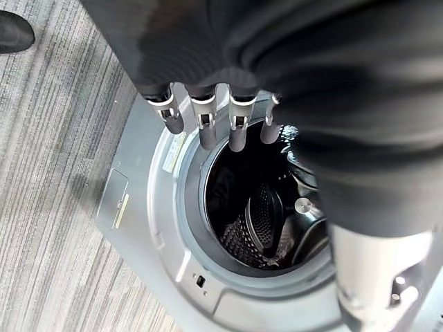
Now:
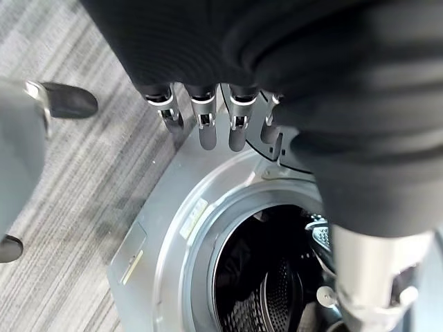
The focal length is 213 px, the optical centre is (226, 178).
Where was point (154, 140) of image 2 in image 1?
[109, 74]
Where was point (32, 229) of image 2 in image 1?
[0, 190]
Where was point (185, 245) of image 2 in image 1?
[172, 178]
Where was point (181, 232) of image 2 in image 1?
[163, 167]
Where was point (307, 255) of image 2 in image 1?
[284, 176]
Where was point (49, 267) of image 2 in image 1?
[32, 228]
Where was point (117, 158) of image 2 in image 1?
[72, 100]
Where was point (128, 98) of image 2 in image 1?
[68, 22]
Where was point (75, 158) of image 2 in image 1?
[23, 104]
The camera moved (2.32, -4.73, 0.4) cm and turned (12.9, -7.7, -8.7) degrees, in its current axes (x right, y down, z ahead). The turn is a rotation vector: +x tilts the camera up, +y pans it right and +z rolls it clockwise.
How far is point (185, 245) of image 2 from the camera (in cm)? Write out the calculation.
Same point in image 1: (172, 178)
Lens distortion: small
Corrected for the turn = (172, 178) rotated by (-12.9, 7.7, 8.7) degrees = (198, 220)
Shift in y = 220 − 245 = -25 px
Pixels from centre = 220 − 178 = 42 px
Depth = (focal length × move down − pixels from centre × move ahead) / shift = (213 × (-4.73) − 42 × 0.4) / (-25) = (-1007.49 − 16.8) / (-25) = -1024.29 / (-25) = 41.0 cm
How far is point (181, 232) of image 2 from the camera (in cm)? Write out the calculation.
Same point in image 1: (163, 167)
Lens distortion: small
Corrected for the turn = (163, 167) rotated by (-12.9, 7.7, 8.7) degrees = (191, 208)
Shift in y = 208 − 232 = -24 px
Pixels from centre = 208 − 178 = 30 px
Depth = (focal length × move down − pixels from centre × move ahead) / shift = (213 × (-4.73) − 30 × 0.4) / (-24) = (-1007.49 − 12) / (-24) = -1019.49 / (-24) = 42.5 cm
